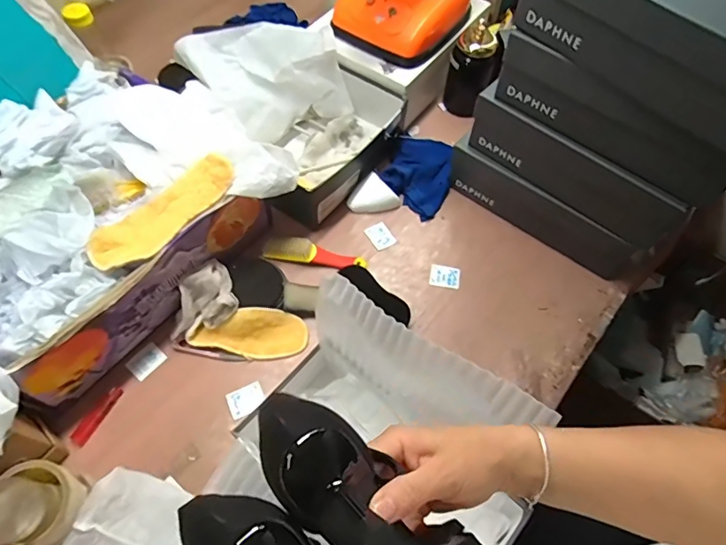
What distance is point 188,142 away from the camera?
0.650m

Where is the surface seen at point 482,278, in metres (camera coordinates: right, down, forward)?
(0.182, 0.009, 0.750)

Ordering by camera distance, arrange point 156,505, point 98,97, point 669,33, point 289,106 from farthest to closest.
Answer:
1. point 289,106
2. point 98,97
3. point 156,505
4. point 669,33

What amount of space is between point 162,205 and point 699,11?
0.663 meters

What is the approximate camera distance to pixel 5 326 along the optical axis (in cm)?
55.3

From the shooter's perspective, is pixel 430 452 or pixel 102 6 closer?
pixel 430 452

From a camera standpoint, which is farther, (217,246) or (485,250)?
(485,250)

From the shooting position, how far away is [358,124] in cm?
88.5

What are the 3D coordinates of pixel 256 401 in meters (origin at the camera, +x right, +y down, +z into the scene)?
(-0.140, 0.169, 0.648)

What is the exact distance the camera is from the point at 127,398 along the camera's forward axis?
0.647 metres

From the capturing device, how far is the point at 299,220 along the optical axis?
0.790 metres

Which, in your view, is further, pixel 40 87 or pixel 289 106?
pixel 289 106

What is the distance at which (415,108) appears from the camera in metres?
0.957

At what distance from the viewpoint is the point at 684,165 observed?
544 mm

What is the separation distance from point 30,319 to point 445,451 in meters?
0.471

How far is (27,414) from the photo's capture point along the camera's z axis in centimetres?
59.4

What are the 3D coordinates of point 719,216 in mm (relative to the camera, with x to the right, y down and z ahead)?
(731, -115, 1007)

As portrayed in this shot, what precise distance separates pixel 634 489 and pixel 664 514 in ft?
0.092

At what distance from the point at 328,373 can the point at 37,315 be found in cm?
34.6

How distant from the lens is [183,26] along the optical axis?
3.618 feet

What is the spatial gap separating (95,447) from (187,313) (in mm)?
194

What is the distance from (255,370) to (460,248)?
14.06 inches

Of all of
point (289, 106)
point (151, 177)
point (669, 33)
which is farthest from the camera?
point (289, 106)
